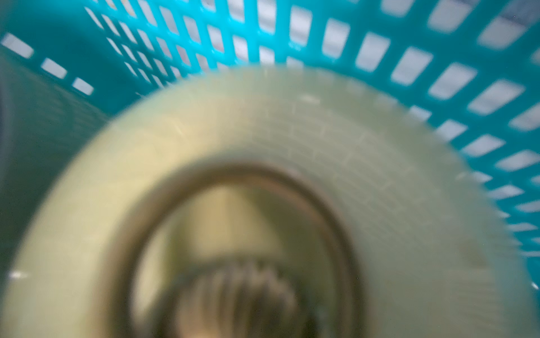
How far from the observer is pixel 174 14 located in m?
0.07

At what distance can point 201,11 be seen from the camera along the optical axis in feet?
0.22

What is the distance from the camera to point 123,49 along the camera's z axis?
10.2cm

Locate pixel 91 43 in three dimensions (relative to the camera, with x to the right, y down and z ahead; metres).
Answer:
(-0.095, -0.064, 0.100)

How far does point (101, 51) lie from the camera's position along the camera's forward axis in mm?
104

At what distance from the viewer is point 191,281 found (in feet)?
0.21

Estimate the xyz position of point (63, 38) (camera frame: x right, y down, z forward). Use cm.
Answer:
(-10.2, -6.2, 9.3)

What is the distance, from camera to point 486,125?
0.06 meters

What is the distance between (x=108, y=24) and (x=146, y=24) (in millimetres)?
27

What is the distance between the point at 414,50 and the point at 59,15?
0.482 feet

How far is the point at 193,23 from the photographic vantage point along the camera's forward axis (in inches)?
2.83

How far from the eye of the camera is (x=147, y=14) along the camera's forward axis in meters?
0.08

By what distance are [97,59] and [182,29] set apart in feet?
0.22

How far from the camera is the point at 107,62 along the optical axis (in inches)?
4.29

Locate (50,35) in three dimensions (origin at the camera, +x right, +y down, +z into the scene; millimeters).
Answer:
(-104, -61, 90)

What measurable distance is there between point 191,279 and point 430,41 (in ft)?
0.32
